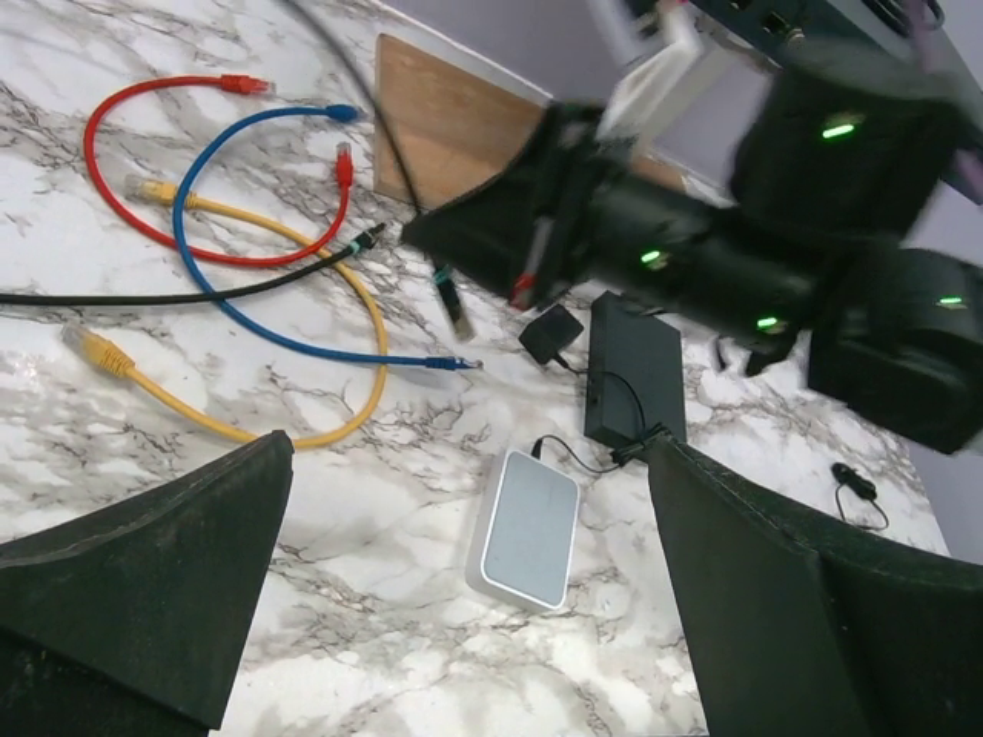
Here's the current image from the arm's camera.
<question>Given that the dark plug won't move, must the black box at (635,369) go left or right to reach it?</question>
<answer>left</answer>
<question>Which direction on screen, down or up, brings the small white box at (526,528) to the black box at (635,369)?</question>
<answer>up</answer>
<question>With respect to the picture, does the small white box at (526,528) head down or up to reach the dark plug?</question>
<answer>up</answer>
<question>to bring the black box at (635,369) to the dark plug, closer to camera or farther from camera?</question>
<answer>closer</answer>
